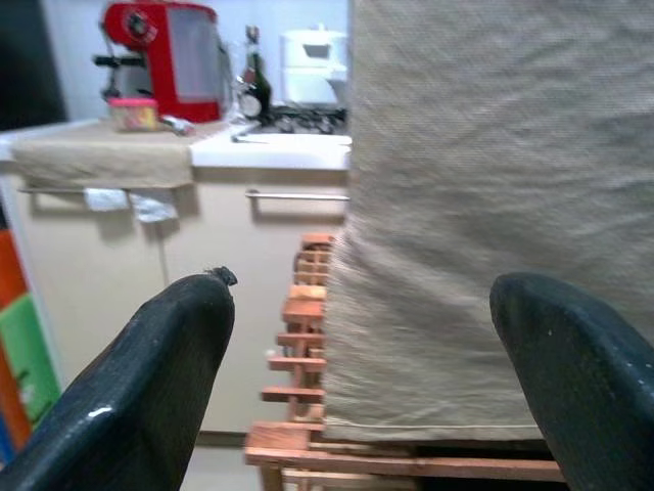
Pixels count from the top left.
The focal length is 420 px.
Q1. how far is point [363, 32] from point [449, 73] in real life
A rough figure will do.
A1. 5 cm.

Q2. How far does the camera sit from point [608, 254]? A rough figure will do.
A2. 24 cm.

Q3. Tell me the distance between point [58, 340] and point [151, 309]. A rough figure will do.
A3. 104 cm.

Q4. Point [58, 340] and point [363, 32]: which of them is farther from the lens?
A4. Point [58, 340].

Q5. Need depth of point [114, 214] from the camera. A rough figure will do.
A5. 81 cm.

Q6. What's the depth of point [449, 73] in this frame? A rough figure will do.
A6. 21 cm.

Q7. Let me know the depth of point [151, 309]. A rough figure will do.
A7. 7 cm.

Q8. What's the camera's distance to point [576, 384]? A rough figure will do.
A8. 7 cm.

